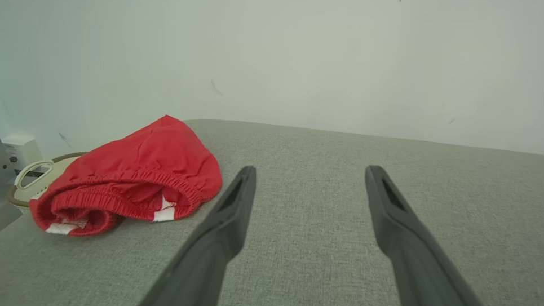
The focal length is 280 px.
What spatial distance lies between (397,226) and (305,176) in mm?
248

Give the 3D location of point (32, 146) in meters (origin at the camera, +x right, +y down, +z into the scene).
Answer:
(-0.646, -0.018, 0.790)

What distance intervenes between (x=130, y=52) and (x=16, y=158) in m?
0.452

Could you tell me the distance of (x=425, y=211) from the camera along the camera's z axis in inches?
10.46

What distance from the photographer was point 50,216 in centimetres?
23.9

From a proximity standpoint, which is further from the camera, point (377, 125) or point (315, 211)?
point (377, 125)

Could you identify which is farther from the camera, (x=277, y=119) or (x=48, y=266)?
(x=277, y=119)

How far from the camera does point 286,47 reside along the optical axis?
1.887 feet

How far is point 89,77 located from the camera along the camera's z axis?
2.247 ft

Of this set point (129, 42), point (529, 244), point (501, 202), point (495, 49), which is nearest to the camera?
point (529, 244)

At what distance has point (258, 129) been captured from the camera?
0.464 metres

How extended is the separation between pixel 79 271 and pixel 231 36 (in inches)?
19.63

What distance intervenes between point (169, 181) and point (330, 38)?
44.6 centimetres

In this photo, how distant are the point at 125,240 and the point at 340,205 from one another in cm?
19.6

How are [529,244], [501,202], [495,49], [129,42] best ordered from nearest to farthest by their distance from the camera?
[529,244] → [501,202] → [495,49] → [129,42]

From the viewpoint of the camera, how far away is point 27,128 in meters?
0.781

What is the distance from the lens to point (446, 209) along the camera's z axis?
0.882ft

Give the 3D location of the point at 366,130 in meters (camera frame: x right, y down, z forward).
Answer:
(0.218, -0.052, 0.619)

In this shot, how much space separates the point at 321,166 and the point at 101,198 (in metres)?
0.226

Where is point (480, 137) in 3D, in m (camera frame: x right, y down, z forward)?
(0.480, -0.036, 0.580)

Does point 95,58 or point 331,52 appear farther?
point 95,58

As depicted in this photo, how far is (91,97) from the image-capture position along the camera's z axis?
705mm

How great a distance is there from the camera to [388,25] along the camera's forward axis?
522 millimetres
